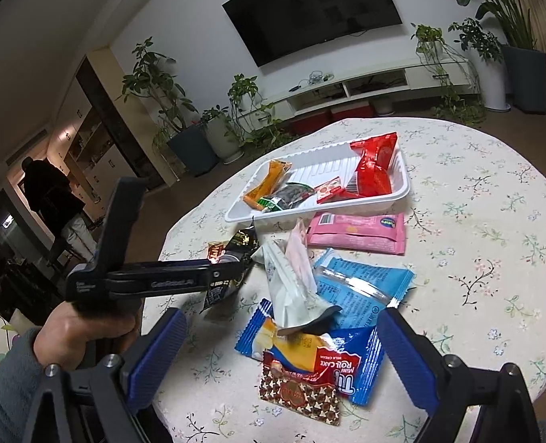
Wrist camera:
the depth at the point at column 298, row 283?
Depth: 19 cm.
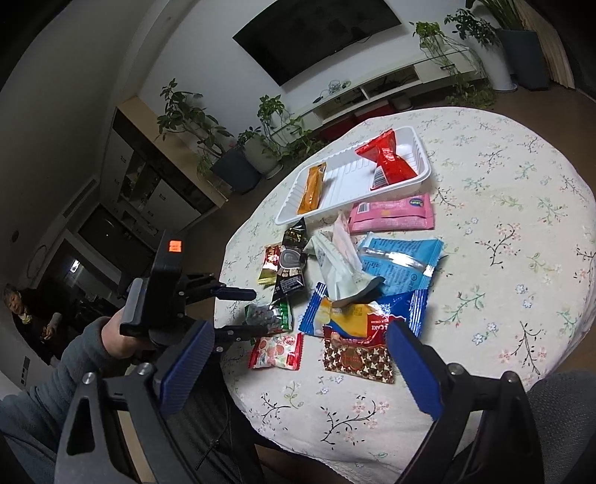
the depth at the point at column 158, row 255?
Depth: 18 cm.
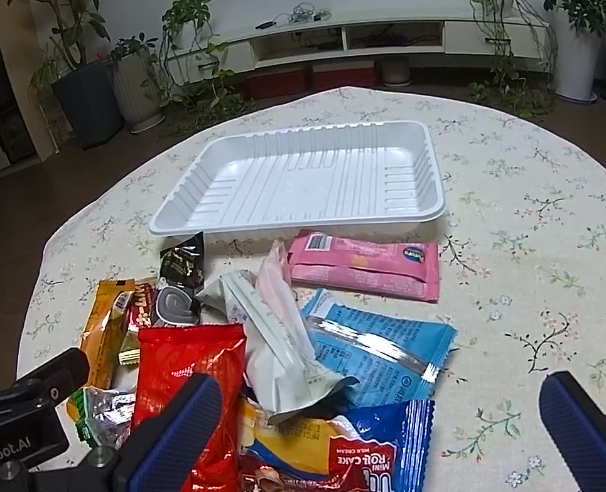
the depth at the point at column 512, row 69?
Depth: 155 cm.
